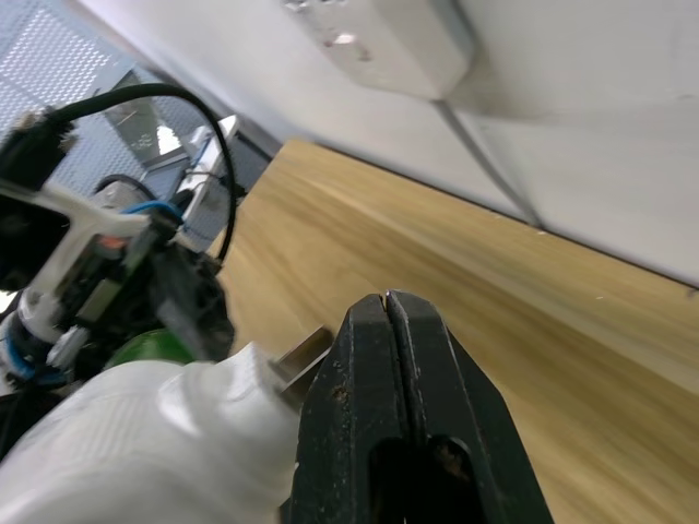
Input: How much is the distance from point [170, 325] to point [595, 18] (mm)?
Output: roughly 180mm
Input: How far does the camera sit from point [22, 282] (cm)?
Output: roughly 18cm
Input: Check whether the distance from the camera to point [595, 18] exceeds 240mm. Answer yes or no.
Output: no
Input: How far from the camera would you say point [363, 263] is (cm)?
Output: roughly 45cm
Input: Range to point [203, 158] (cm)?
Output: roughly 101cm
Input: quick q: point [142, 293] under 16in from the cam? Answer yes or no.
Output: yes
